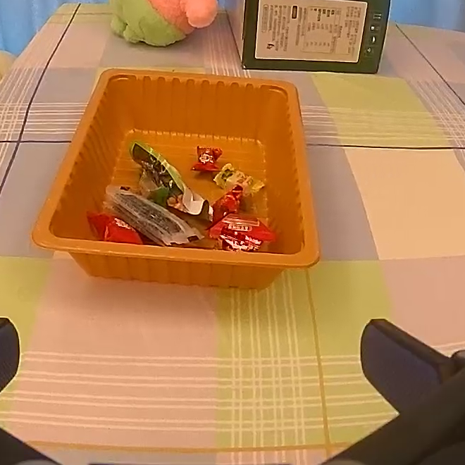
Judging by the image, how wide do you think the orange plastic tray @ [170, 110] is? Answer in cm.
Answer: Approx. 21.5 centimetres
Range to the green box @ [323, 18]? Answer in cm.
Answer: Approx. 67.9 centimetres
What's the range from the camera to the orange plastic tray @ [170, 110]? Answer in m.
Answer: Approx. 0.589 metres
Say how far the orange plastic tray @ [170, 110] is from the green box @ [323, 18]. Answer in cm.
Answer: Approx. 26.8 centimetres
